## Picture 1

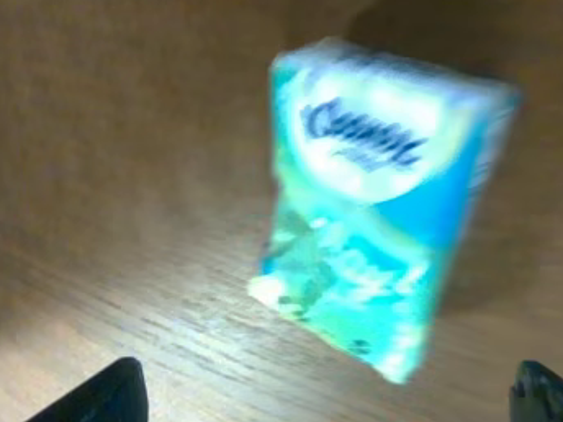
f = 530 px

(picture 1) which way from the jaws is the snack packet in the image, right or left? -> right
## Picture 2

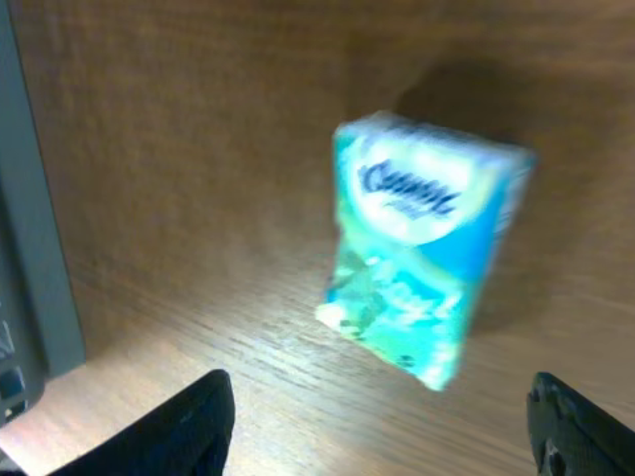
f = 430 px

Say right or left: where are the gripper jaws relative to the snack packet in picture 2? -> left
